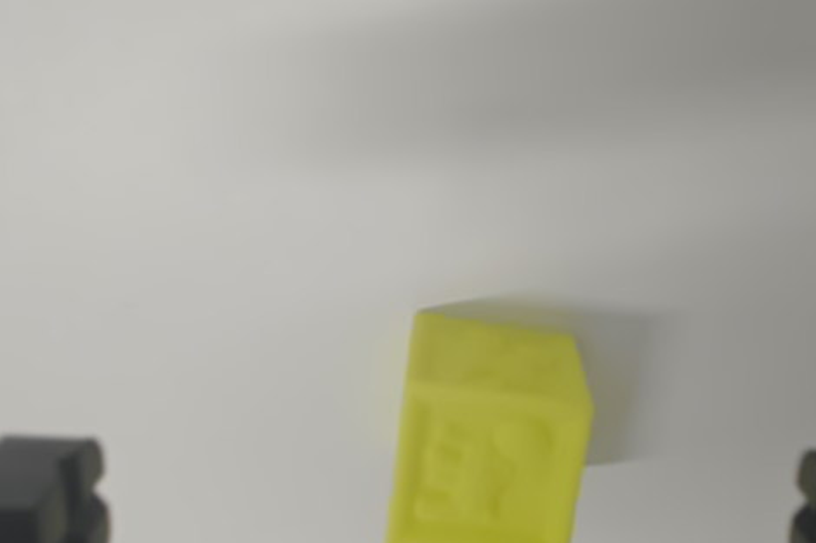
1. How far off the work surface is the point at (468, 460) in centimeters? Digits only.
5.2
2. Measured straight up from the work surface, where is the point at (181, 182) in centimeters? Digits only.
0.0
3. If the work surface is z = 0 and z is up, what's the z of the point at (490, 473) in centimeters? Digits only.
5.1
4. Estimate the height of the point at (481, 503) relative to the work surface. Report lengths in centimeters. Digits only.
5.2
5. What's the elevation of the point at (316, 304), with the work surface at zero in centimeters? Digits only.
0.0
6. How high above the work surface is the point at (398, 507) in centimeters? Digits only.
5.4
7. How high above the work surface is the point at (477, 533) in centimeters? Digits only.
5.2
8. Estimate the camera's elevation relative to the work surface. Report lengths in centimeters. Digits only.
27.8
